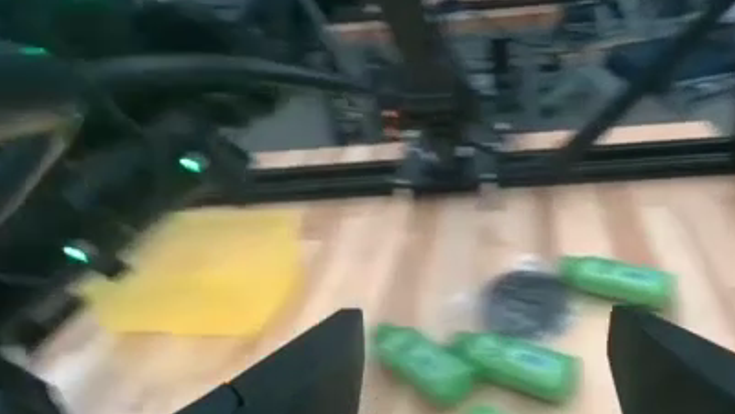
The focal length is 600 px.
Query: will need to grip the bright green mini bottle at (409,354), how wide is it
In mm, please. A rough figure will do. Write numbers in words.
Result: thirty-two millimetres
